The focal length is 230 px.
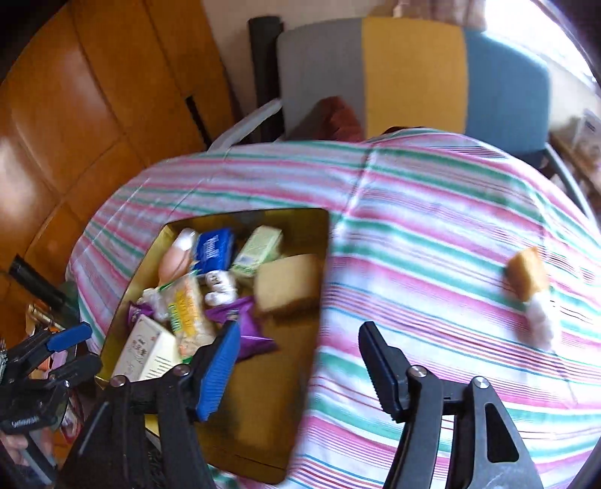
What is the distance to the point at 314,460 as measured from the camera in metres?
0.15

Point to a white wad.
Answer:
(541, 323)

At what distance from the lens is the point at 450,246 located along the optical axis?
25.4cm

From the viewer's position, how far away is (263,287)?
22.4 cm

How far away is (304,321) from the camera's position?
0.24 m

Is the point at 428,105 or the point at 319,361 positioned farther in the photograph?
the point at 428,105

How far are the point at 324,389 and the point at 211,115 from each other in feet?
4.57

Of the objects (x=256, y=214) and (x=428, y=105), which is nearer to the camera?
(x=256, y=214)

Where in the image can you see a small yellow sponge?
[526,276]

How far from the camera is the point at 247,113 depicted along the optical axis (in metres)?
1.23

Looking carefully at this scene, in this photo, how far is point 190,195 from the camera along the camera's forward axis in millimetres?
456

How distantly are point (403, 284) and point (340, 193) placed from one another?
0.579 feet

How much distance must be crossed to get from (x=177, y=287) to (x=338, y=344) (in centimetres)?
19.1

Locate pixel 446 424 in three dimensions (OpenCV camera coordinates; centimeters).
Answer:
(13.9, 15.3, 14.4)

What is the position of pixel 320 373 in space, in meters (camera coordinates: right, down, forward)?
(0.020, 0.104, 0.201)

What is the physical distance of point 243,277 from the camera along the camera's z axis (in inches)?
9.71

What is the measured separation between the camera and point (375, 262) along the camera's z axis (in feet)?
0.86

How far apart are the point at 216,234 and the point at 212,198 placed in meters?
0.17

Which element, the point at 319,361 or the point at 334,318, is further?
the point at 334,318
